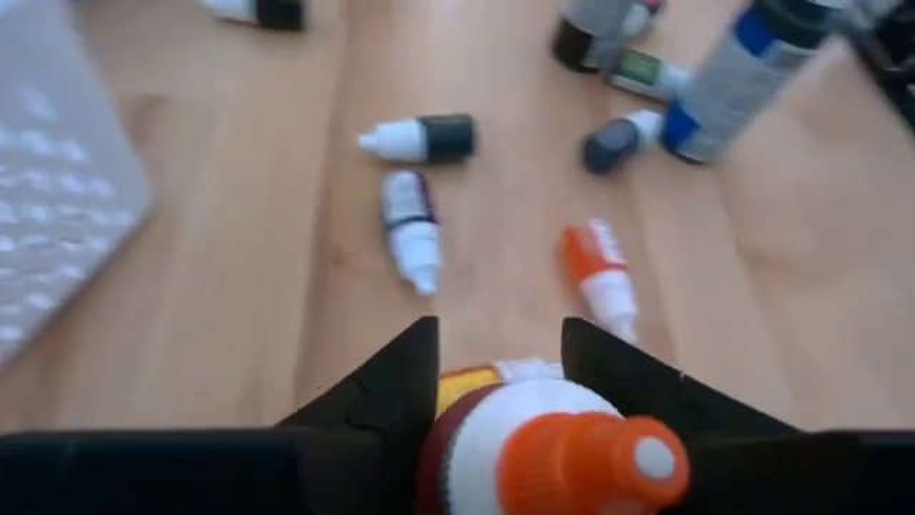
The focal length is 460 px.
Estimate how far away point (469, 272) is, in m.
0.180
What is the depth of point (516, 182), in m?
0.207
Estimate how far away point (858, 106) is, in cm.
28.5
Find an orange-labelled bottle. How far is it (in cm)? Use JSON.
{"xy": [589, 464], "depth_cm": 4.9}
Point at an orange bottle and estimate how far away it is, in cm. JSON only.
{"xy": [589, 245], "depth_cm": 17.7}
